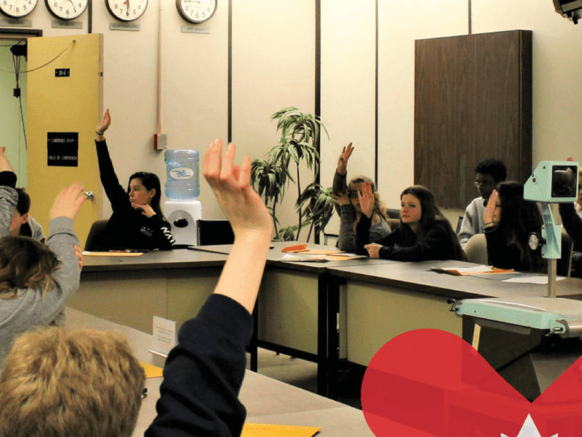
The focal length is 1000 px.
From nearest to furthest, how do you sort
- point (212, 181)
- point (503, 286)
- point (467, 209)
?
point (212, 181), point (503, 286), point (467, 209)

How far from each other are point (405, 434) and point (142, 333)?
2388 millimetres

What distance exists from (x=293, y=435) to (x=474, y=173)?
5.76m

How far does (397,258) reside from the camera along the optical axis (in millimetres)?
6215

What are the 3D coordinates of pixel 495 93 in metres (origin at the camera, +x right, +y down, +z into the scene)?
(1.59, -0.97, 7.78)

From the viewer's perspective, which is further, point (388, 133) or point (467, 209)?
point (388, 133)

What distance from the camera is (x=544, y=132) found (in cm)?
757

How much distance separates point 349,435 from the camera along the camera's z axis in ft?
8.10

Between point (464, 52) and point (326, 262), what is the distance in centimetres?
278

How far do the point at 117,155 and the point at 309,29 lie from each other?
2355 millimetres

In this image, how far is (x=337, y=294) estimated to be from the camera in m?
5.82

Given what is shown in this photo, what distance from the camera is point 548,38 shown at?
753 cm

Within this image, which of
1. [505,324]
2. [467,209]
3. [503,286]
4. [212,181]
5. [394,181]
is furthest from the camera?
[394,181]

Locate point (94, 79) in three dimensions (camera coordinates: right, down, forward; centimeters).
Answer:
(-169, -120, 879)

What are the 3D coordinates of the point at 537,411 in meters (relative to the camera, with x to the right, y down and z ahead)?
(0.42, 0.33, 1.68)

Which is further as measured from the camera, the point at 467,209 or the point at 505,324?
the point at 467,209

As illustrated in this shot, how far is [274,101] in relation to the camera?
1004 centimetres

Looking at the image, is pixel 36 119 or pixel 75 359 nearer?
pixel 75 359

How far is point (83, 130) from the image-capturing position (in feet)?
29.0

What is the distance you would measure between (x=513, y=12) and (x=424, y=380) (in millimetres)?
6687

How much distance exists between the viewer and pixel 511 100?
7637mm

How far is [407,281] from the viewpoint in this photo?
5106 millimetres

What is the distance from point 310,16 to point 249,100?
1071 mm
